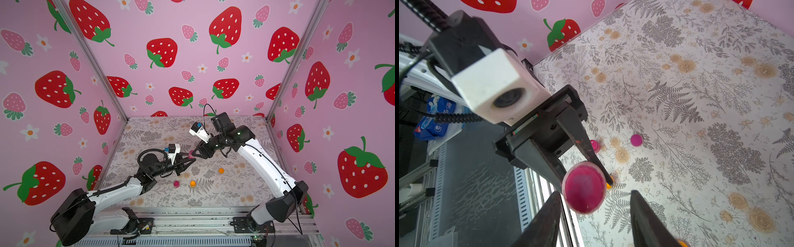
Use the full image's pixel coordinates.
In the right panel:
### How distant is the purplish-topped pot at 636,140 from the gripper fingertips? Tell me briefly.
30.4 centimetres.

